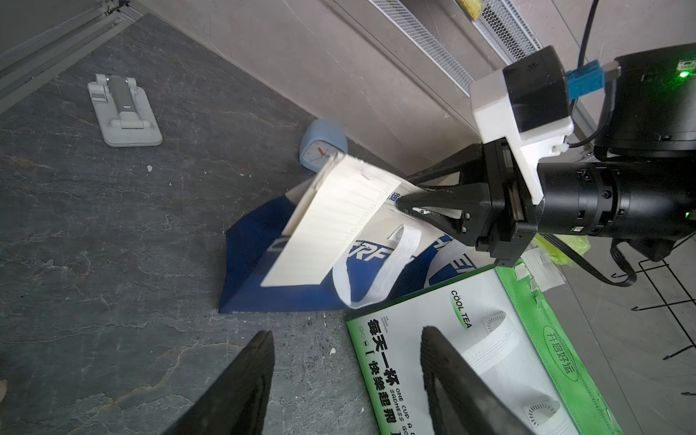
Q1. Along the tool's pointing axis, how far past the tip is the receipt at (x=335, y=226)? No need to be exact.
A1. 125 mm

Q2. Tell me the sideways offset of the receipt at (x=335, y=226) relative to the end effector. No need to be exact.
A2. 11 mm left

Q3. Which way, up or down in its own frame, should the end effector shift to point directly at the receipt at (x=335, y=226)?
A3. down

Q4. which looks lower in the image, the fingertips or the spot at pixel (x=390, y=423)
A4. the spot at pixel (x=390, y=423)

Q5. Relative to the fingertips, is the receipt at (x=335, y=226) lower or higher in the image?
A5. higher

